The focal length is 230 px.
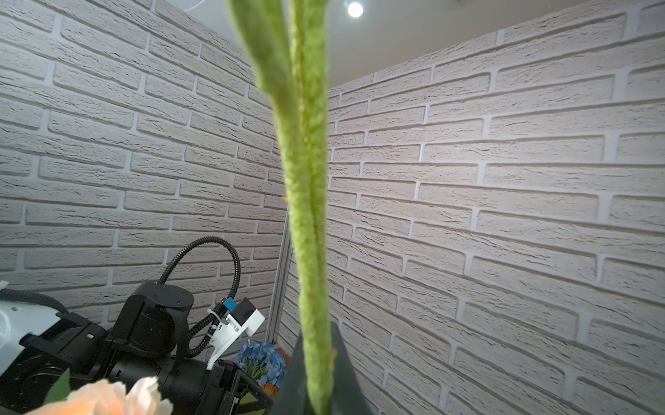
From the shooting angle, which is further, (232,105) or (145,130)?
(232,105)

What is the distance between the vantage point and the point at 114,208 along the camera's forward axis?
54.8cm

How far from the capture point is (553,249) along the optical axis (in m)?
0.440

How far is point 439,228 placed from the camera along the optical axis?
0.570m

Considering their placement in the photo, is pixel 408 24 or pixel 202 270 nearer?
pixel 408 24

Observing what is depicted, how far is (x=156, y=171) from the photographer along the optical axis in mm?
598

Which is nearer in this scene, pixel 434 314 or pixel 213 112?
pixel 434 314

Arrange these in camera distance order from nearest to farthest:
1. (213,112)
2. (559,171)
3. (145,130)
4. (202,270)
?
(559,171) → (145,130) → (213,112) → (202,270)

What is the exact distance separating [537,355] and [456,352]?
5.32 inches

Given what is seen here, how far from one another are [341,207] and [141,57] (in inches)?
25.90

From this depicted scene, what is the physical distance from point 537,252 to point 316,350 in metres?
0.546

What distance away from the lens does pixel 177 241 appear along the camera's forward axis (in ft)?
2.167

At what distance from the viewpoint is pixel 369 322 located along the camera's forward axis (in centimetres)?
67.7

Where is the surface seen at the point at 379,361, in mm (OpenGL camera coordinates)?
(123, -386, -645)

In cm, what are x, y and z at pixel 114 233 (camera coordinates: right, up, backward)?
(-54.8, -6.1, -55.5)

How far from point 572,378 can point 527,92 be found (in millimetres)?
478

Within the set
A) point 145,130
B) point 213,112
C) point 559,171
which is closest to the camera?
point 559,171

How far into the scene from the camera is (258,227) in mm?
845

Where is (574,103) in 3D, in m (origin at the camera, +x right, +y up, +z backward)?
(0.422, 0.171, -0.433)

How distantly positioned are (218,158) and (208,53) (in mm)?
282

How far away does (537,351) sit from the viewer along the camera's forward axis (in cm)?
44.6

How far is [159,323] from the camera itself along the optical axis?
0.861 ft

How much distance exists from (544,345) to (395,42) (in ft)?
2.204
